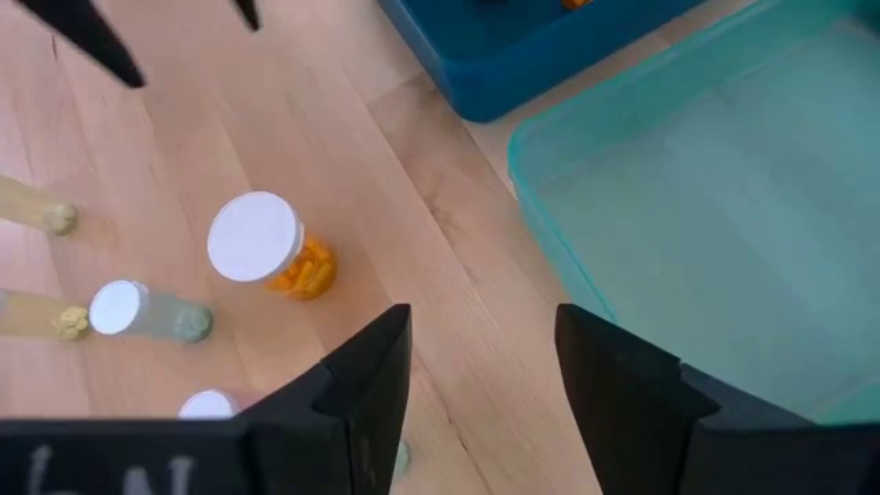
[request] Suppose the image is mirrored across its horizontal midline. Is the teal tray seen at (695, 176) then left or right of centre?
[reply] right
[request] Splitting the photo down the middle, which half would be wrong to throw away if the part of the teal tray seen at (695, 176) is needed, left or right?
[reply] right
